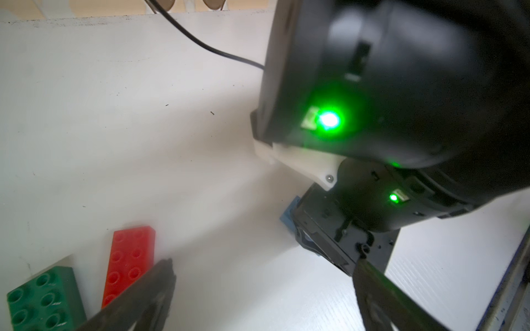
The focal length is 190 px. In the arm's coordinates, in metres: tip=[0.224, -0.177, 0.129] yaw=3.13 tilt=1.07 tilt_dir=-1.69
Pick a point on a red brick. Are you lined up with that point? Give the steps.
Red brick: at (130, 258)
Where the gripper would land if lowered straight down: (242, 283)
Offset right in the picture ~ -0.106 m
Offset up in the picture ~ 0.018 m
Picture right, in the arm's axes = (cos(yaw), sin(yaw)) = (cos(3.13), sin(3.13)) = (-1.000, 0.012)
Picture up, in the arm's axes = (-sin(yaw), cos(yaw)) = (-0.012, -1.000)
Move = offset right * picture right + offset up * picture up = -0.106 * (-1.000, 0.012) + 0.018 * (-0.012, -1.000) = (0.106, -0.019) m
Target = tip + move = (0.224, -0.177) + (0.106, -0.019) = (0.330, -0.196) m
Distance to move = sqrt(0.106**2 + (-0.019)**2) = 0.108 m
Lined up (within 0.02 m)? 0.108 >= 0.02, so no
